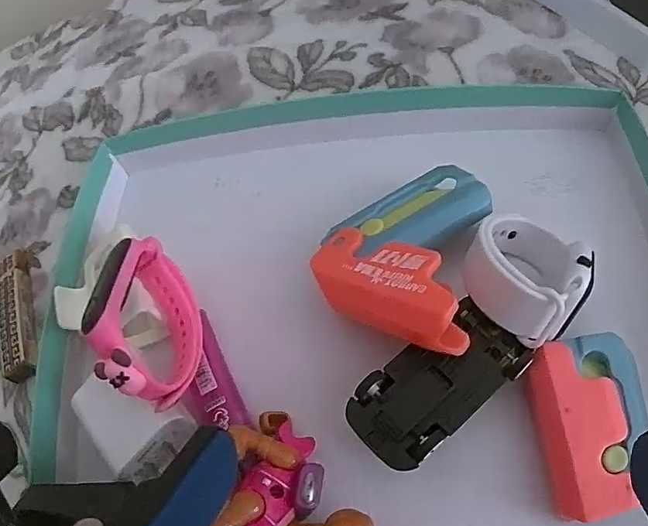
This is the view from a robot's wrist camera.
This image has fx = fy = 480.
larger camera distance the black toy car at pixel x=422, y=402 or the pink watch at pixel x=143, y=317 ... The pink watch
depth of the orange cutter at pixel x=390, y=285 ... 163 millimeters
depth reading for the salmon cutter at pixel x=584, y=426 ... 143 millimeters
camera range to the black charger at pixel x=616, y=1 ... 242 millimeters
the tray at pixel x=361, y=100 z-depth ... 232 millimeters
